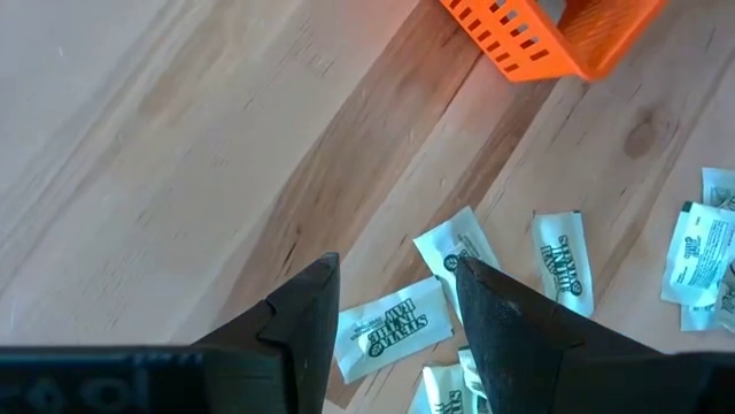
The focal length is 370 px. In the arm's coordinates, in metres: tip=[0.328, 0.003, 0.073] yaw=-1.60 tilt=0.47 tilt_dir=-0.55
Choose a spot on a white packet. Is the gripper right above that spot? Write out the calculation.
White packet: at (399, 323)
Spot straight below the gripper: (353, 258)
Gap right in the picture ≈ 0.024 m
Gap up in the picture ≈ -0.033 m
Picture right, in the arm's axes = (cos(yaw), sin(yaw)) = (cos(-1.60), sin(-1.60)) = (-0.029, -1.000)
Picture up, in the arm's axes = (-sin(yaw), cos(yaw)) = (1.000, -0.029)
Move = gap right × picture right + gap up × picture up = 0.024 × (-0.029, -1.000) + (-0.033) × (1.000, -0.029) = (-0.034, -0.023) m
Goal = tip + move = (0.328, 0.003) + (-0.034, -0.023) = (0.294, -0.020) m
Length of the move = √((-0.034)² + (-0.023)²) = 0.041 m
Lined up (within 0.02 m)? 0.041 ≥ 0.02, so no
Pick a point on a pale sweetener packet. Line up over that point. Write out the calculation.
Pale sweetener packet: at (701, 248)
Spot straight below the gripper: (353, 258)
Gap right in the picture ≈ 0.216 m
Gap up in the picture ≈ 0.001 m
Picture right, in the arm's axes = (cos(yaw), sin(yaw)) = (cos(-1.60), sin(-1.60)) = (-0.029, -1.000)
Picture up, in the arm's axes = (-sin(yaw), cos(yaw)) = (1.000, -0.029)
Move = gap right × picture right + gap up × picture up = 0.216 × (-0.029, -1.000) + 0.001 × (1.000, -0.029) = (-0.005, -0.216) m
Goal = tip + move = (0.328, 0.003) + (-0.005, -0.216) = (0.323, -0.213) m
Length of the move = √((-0.005)² + (-0.216)²) = 0.216 m
Lined up before the move (within 0.02 m)? 0.216 ≥ 0.02, so no
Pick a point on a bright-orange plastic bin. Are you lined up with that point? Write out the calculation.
Bright-orange plastic bin: at (536, 50)
Spot straight below the gripper: (353, 258)
Gap right in the picture ≈ 0.071 m
Gap up in the picture ≈ 0.090 m
Picture right, in the arm's axes = (cos(yaw), sin(yaw)) = (cos(-1.60), sin(-1.60)) = (-0.029, -1.000)
Picture up, in the arm's axes = (-sin(yaw), cos(yaw)) = (1.000, -0.029)
Move = gap right × picture right + gap up × picture up = 0.071 × (-0.029, -1.000) + 0.090 × (1.000, -0.029) = (0.088, -0.074) m
Goal = tip + move = (0.328, 0.003) + (0.088, -0.074) = (0.416, -0.071) m
Length of the move = √(0.088² + (-0.074)²) = 0.115 m
Lined up (within 0.02 m)? 0.115 ≥ 0.02, so no
